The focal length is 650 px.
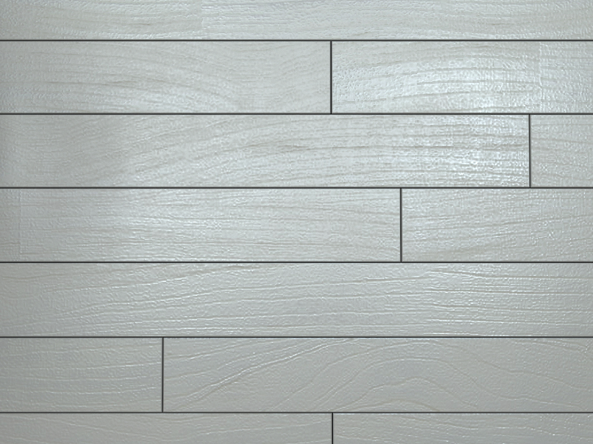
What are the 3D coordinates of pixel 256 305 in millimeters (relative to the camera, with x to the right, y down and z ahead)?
(-69, 146, 1152)

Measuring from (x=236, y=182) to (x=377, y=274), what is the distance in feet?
0.97

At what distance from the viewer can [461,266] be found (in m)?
1.15

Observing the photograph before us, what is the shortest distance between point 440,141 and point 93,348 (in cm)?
71

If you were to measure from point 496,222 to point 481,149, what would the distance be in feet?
0.43

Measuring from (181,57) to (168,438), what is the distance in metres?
0.67

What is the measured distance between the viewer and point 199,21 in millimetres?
1138

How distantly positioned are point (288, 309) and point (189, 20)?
1.77 feet

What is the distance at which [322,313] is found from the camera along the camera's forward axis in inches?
45.3

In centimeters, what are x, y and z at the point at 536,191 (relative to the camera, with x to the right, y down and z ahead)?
(42, -5, 115)

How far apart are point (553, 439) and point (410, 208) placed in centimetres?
47

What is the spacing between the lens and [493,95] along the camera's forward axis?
114 cm

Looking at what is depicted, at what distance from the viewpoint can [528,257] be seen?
1.15 metres

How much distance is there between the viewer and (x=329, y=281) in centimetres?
115

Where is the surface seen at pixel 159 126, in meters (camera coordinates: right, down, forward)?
(-0.24, -0.17, 1.14)

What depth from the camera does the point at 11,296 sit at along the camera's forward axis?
115 cm

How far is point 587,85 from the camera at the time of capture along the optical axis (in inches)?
44.9

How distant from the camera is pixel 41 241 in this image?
1148 millimetres
